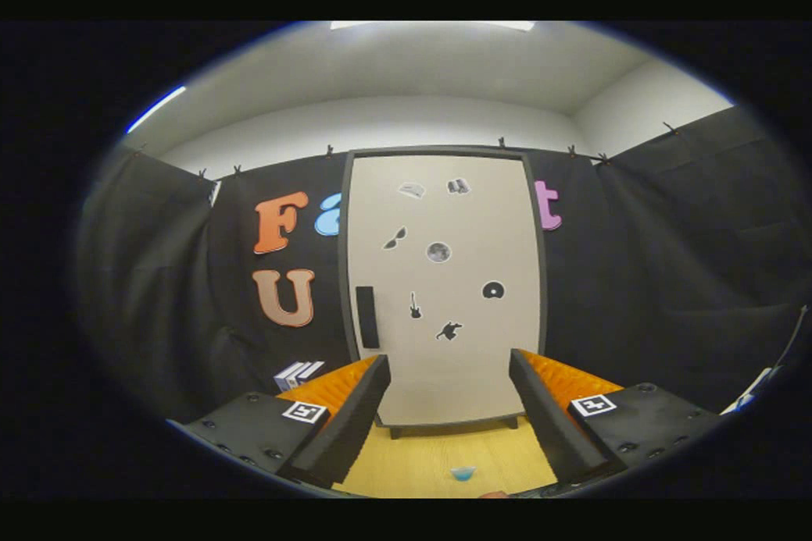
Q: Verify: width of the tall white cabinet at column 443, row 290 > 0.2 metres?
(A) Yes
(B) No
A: (A)
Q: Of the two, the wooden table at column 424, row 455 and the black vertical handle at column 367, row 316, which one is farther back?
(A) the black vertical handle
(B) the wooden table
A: (B)
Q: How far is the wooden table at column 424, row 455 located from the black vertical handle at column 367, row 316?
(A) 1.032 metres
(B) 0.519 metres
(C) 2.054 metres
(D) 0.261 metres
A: (B)
